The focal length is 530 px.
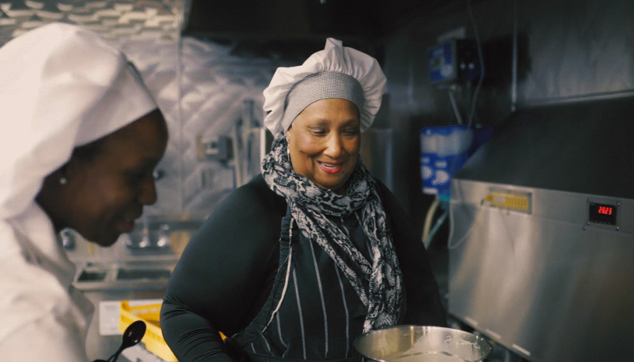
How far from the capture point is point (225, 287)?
1.00 meters

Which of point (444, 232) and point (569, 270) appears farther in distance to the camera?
point (444, 232)

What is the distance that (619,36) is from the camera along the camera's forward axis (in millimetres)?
1609

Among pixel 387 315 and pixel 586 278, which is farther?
pixel 586 278

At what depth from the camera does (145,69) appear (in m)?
2.44

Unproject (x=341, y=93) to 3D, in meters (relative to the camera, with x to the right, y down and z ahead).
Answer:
(0.05, -0.17, 1.03)

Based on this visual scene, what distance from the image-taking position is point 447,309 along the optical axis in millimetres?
2047

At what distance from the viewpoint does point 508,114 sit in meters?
2.09

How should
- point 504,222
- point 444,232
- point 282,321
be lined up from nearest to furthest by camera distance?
point 282,321 < point 504,222 < point 444,232

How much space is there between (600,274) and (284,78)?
37.8 inches

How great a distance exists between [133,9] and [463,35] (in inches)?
57.3

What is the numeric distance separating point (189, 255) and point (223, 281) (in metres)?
0.08

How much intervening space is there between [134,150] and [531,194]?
1.36 metres

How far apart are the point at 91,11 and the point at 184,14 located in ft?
1.31

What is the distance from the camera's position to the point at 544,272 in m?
1.57

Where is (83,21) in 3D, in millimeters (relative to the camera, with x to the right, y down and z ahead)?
(-1014, -693, 2298)

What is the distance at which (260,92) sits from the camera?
2553 millimetres

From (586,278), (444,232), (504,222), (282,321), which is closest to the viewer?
(282,321)

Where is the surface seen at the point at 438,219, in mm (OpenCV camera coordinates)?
(531, 170, 2333)

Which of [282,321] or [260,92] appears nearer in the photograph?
[282,321]

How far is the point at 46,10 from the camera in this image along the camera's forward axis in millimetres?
2243

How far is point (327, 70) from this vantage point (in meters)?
1.05

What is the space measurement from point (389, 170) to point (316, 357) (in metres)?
1.24
